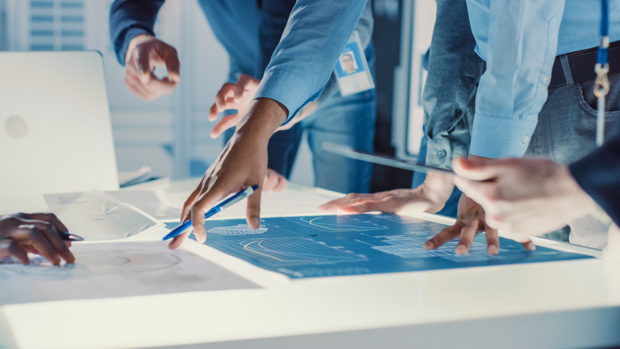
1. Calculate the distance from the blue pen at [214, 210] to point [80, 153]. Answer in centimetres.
I'd say 41.9 cm.
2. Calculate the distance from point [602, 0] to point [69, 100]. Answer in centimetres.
I'd say 78.1 cm.
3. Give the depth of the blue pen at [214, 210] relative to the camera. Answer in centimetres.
Its depth is about 69.1 cm.
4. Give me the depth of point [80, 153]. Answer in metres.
Roughly 1.011 m from the viewpoint.
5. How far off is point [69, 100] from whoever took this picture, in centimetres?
The camera is 99.2 cm from point [69, 100].
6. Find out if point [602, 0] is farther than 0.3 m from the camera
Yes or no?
yes
